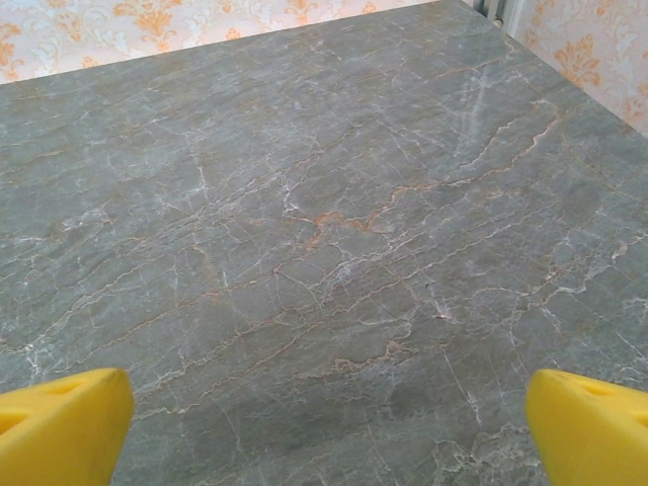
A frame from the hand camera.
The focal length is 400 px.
In camera coordinates, the spot at (43, 198) has a depth of 0.252 metres.
The spot at (400, 281) has a depth from the camera of 0.190 metres.
The camera depth at the spot at (76, 199) is 0.248 metres.
The distance from the spot at (163, 421) to the spot at (191, 214) is 0.116 metres.
The camera depth at the spot at (82, 308) is 0.195 metres.
